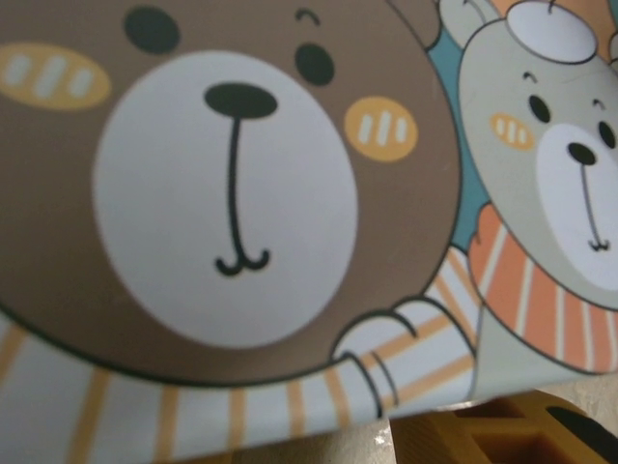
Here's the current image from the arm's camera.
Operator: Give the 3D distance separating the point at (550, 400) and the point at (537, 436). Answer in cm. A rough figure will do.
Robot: 1
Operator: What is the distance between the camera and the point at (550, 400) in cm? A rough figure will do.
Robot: 7
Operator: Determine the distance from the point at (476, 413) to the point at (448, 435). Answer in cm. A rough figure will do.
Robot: 2
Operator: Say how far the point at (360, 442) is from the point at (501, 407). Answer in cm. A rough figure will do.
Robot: 5
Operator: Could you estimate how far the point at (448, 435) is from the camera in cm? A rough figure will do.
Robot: 6
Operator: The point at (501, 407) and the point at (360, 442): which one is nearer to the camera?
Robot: point at (501, 407)
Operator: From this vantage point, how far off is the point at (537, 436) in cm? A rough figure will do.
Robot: 6
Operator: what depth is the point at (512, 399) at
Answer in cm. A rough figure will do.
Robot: 6
